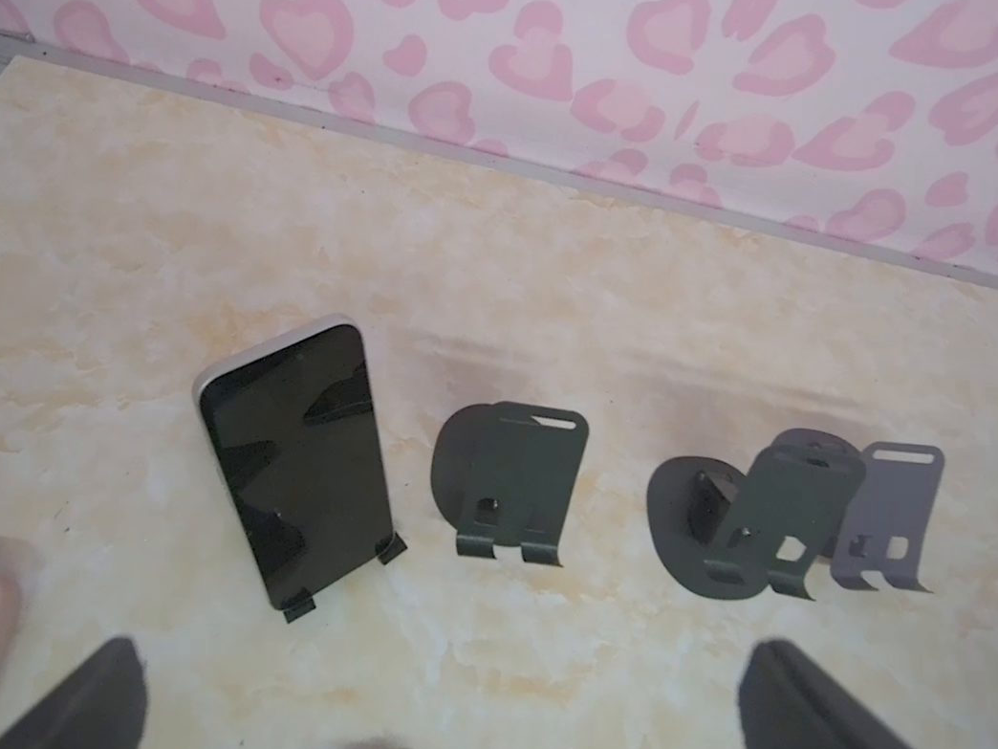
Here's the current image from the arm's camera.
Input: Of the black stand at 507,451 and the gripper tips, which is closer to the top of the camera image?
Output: The black stand at 507,451 is closer to the top edge than the gripper tips.
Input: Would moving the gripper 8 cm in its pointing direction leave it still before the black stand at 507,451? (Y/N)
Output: Y
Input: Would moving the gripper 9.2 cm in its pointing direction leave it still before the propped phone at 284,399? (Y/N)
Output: Y
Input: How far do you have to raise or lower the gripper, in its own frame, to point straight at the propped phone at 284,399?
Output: Shift 6.1 cm down.
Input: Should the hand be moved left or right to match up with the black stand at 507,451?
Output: Right, judging by the image.
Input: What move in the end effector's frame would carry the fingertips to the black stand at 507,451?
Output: It's 3.8 cm right, 12.3 cm down and 20.6 cm forward in the gripper's frame.
